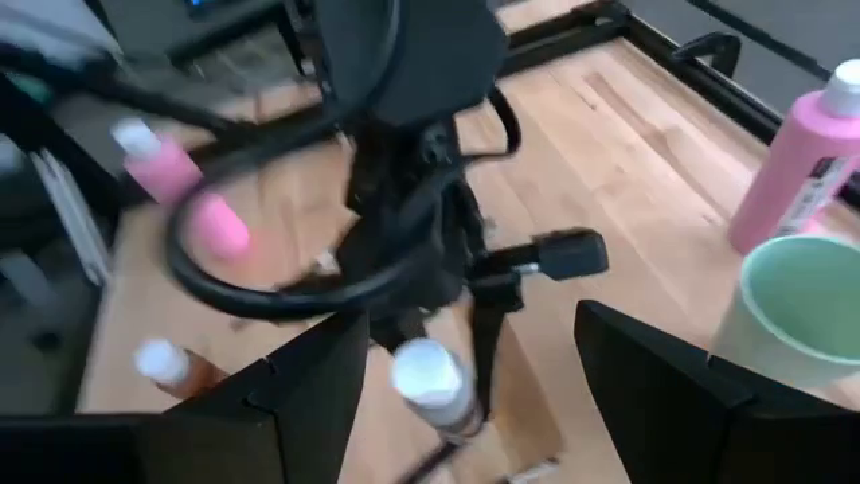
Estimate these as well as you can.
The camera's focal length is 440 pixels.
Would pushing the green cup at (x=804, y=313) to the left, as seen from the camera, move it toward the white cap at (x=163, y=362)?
yes
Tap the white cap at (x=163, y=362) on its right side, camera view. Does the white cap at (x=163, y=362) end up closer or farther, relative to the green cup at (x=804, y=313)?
farther
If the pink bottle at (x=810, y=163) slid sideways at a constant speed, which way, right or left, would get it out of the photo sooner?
right
